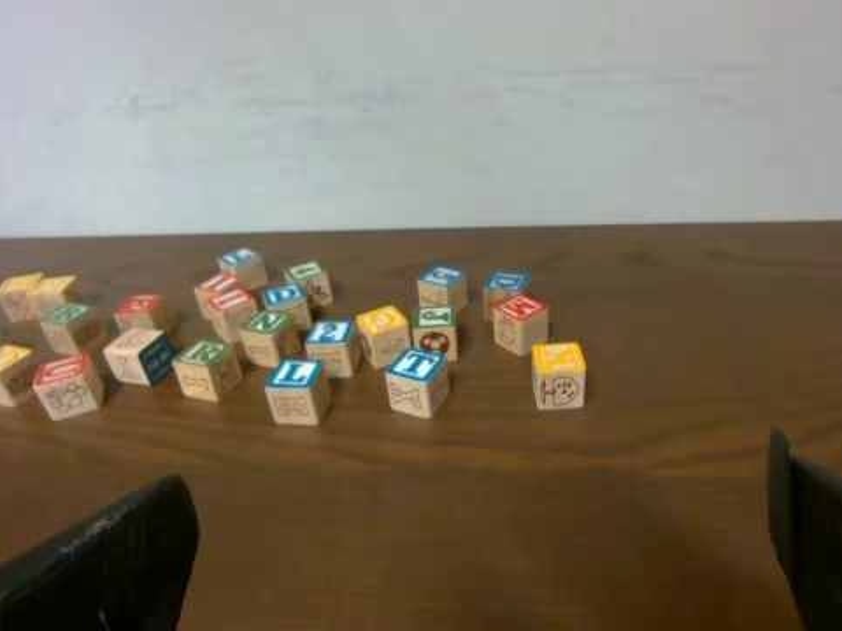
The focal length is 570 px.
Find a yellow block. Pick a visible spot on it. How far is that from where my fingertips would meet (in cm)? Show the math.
Where the fingertips would meet: pixel (468, 521), depth ~ 9.5 cm
Yellow block: pixel (558, 358), depth ~ 36.0 cm
Forward = object depth - fingertip depth = 36.0 - 9.5 = 26.5 cm
Right of the fingertips ~ 5.6 cm
Down from the fingertips ~ -0.6 cm
Total distance = sqrt(forward**2 + right**2 + down**2) = sqrt(26.5**2 + 5.6**2 + (-0.6)**2) = 27.1 cm
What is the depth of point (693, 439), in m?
0.335
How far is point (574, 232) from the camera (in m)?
0.602
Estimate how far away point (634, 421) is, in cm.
35.2
